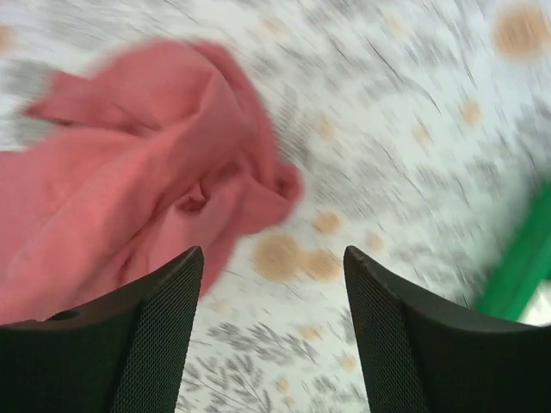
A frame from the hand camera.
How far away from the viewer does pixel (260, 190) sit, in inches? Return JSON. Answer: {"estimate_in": 11}
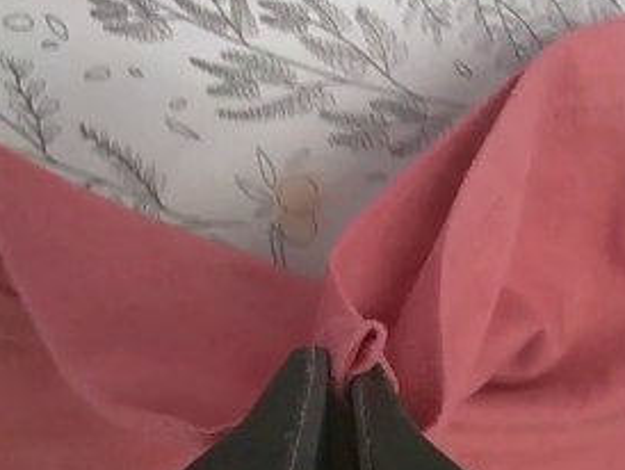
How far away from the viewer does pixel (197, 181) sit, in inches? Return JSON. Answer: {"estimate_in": 9}
